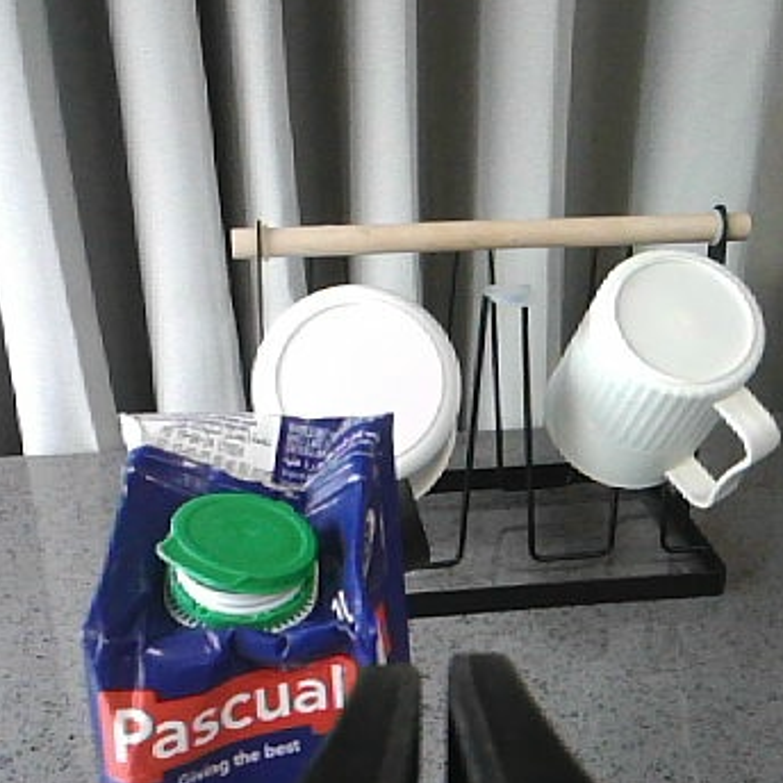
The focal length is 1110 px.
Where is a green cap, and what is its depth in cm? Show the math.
Position in the image: (240, 542)
Edges: (162, 542), (317, 542)
Size in pixels = 317 - 162 = 155 px
Physical size: about 3.2 cm
Depth = focal length * physical size / size in pixels = 1110 * 3.2 / 155 = 22.9 cm
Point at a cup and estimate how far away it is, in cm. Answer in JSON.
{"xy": [665, 349], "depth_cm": 48.4}
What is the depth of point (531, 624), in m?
0.54
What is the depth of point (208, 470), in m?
0.25
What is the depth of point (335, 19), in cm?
63.5
